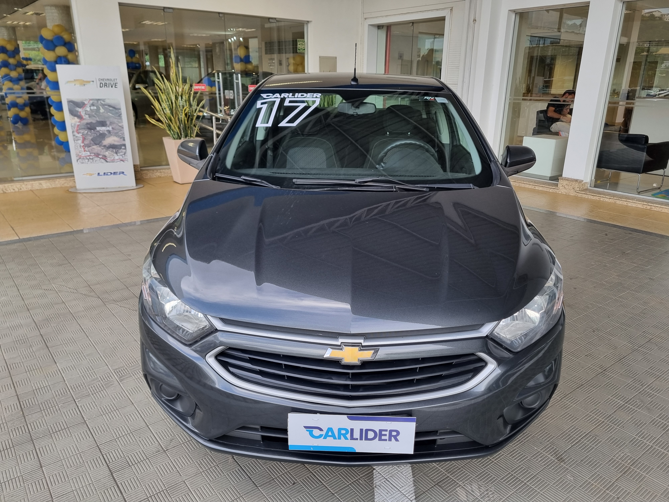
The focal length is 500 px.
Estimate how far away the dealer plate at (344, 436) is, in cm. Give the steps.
Opposite edges: (287, 431), (414, 435)
Physical span ≈ 40.4 cm
Apparent span = √((414 − 287)² + (435 − 431)²) = 127 px
Distance from the camera = focal length × physical span / apparent span = 500 × 40.4 / 127 = 159.1 cm
